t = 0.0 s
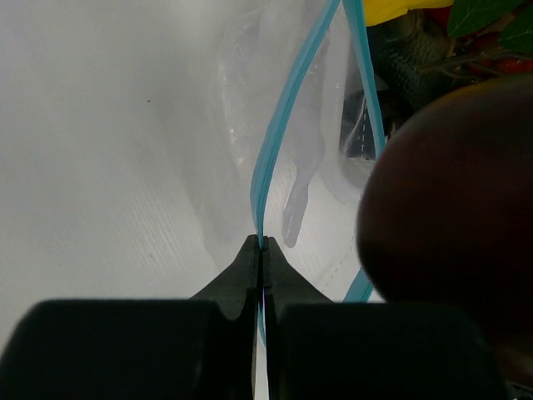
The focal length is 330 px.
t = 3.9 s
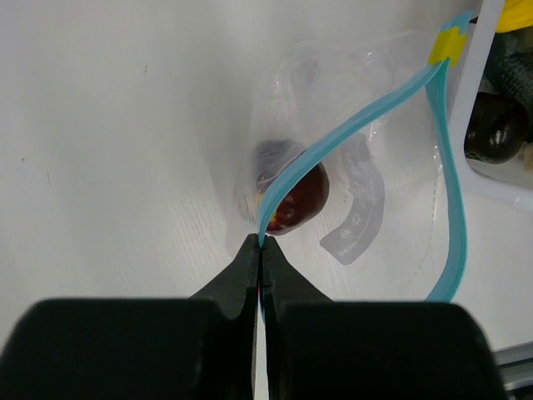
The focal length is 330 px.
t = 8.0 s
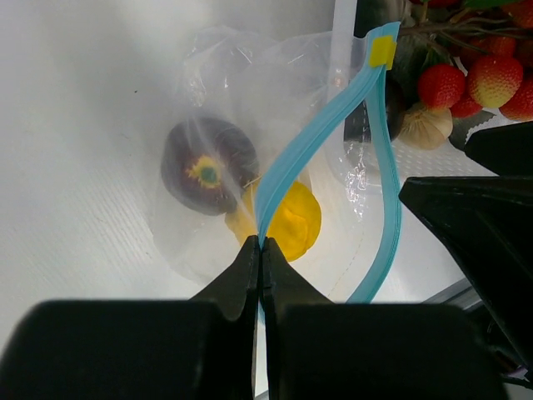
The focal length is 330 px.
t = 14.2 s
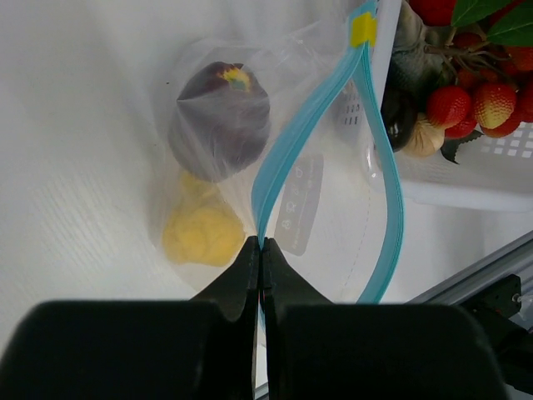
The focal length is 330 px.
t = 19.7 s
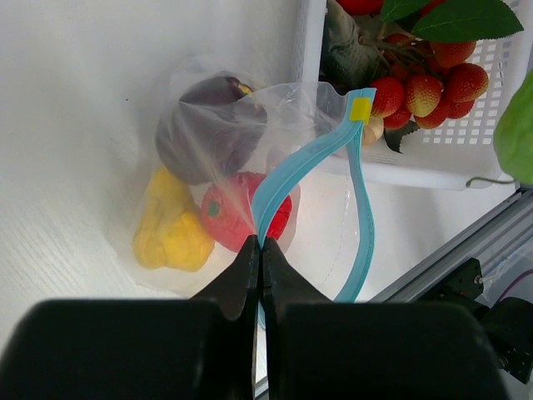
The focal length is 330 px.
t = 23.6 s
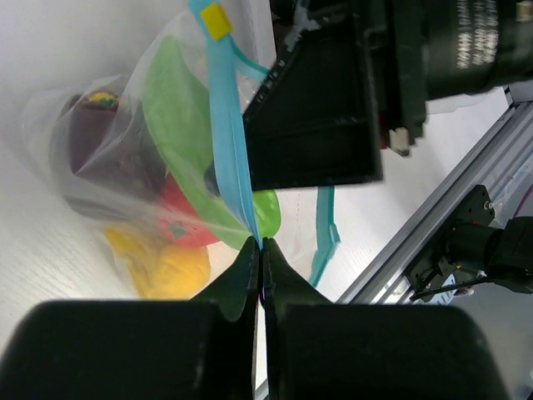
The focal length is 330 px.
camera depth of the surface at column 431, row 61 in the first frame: 10.0 inches
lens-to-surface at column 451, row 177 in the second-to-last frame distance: 12.9 inches
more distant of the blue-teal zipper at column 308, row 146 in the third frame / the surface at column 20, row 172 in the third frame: the surface at column 20, row 172 in the third frame
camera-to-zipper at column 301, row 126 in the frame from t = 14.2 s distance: 5.4 inches
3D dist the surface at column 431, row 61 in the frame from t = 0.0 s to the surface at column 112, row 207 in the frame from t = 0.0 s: 11.8 inches
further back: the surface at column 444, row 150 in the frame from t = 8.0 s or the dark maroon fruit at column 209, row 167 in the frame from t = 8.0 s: the surface at column 444, row 150 in the frame from t = 8.0 s
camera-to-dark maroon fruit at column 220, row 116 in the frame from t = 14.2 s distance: 11.1 inches
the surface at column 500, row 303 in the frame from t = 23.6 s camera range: 22.7 inches
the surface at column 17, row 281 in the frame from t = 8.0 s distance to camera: 11.2 inches
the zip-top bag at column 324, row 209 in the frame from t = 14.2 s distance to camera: 13.9 inches
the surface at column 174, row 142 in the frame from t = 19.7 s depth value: 10.6 inches
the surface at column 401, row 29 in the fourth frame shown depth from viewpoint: 11.0 inches
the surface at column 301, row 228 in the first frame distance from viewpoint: 12.7 inches
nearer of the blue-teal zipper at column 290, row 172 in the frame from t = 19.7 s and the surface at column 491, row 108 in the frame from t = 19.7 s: the blue-teal zipper at column 290, row 172 in the frame from t = 19.7 s
